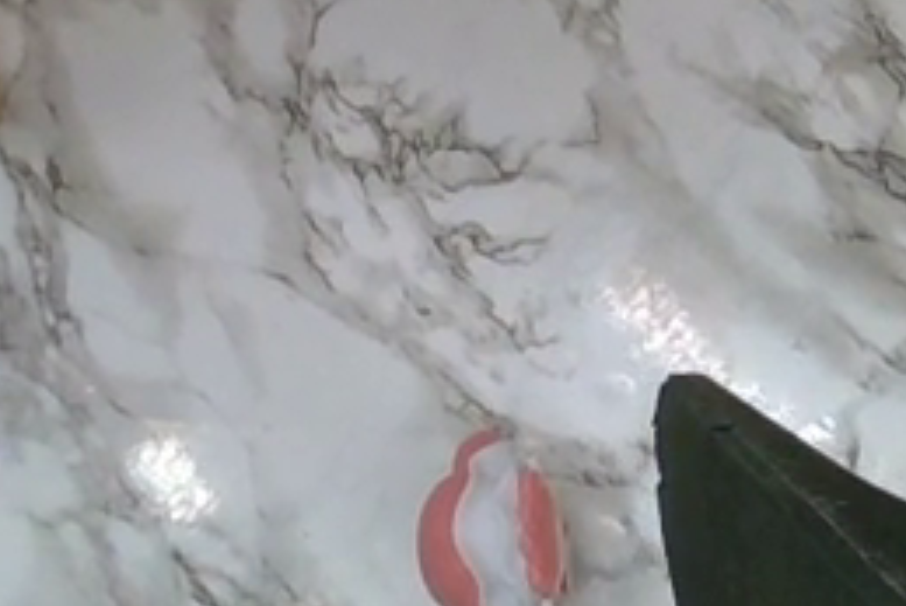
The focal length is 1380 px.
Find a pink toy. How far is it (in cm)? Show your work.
Pixel: (487, 537)
Endpoints: (436, 596), (550, 503)
Size in the image = √((550 − 436)² + (596 − 503)²) = 147 px
Physical size ≈ 3.7 cm
Depth = focal length × physical size / size in the image = 1380 × 3.7 / 147 = 34.7 cm
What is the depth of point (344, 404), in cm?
42.9
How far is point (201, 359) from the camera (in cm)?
45.0
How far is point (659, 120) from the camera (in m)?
0.43
